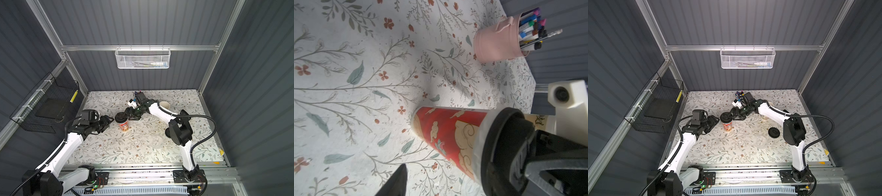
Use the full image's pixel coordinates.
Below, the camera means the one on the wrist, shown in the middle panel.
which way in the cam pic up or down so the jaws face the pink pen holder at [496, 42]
Up.
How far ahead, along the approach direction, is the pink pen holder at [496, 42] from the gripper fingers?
About 268 mm.
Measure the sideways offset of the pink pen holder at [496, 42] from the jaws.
123 mm right.
